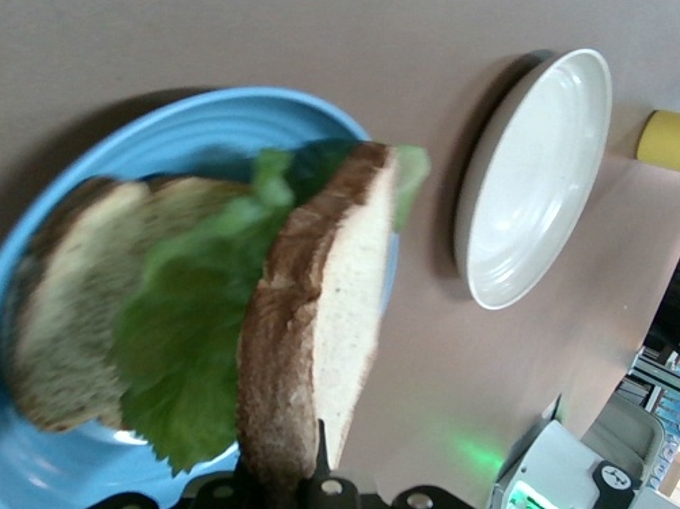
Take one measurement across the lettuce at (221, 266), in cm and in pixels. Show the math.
Physical span ~ 10.8 cm
Opposite edges: (151, 442), (268, 151)
Span in pixels = sqrt((268 - 151)**2 + (442 - 151)**2) = 314 px
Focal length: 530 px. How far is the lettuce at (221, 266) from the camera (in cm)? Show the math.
Distance from the camera = focal length * physical span / span in pixels = 530 * 10.8 / 314 = 18.2 cm
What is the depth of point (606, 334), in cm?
92.6
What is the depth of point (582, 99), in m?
0.41
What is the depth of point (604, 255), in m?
0.70
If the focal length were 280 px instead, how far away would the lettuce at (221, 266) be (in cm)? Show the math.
Distance from the camera = focal length * physical span / span in pixels = 280 * 10.8 / 314 = 9.6 cm
